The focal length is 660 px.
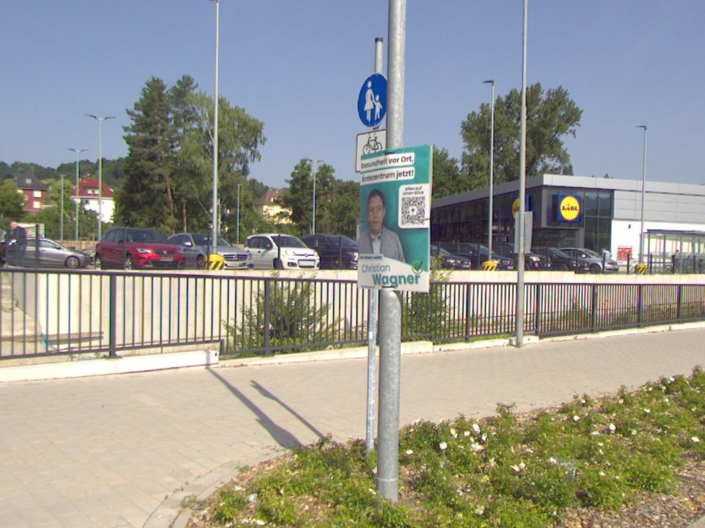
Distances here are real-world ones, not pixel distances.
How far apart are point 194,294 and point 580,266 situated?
23.5m

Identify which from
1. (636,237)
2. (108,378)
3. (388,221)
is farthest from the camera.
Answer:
(636,237)

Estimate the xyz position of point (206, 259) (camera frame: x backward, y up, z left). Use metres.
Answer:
(-19.22, 0.12, 4.32)

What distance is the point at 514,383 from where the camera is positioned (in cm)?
947

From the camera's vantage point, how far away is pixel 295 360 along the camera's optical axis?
10.4 m

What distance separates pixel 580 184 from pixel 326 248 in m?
33.7

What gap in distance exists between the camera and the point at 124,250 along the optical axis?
781 inches

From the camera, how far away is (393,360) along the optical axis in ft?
35.9

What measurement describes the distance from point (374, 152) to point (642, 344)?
41.9ft

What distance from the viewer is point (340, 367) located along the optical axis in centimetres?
992

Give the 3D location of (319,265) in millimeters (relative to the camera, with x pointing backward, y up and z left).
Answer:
(-25871, -70, 1342)

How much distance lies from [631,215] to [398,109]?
52381 mm

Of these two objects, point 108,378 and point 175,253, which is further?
point 175,253

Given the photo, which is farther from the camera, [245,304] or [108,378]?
[245,304]

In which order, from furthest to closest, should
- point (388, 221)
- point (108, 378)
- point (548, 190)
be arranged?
point (548, 190)
point (108, 378)
point (388, 221)

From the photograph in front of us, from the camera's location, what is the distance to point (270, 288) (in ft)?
33.6

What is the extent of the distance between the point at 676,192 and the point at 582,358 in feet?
154

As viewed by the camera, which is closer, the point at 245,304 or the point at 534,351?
the point at 534,351

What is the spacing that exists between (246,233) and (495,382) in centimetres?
1201

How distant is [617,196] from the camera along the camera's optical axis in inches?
2018

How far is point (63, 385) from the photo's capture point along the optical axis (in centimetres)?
756

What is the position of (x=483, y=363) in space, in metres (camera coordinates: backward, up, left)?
(-11.04, -1.59, -2.16)

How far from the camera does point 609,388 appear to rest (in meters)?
9.51
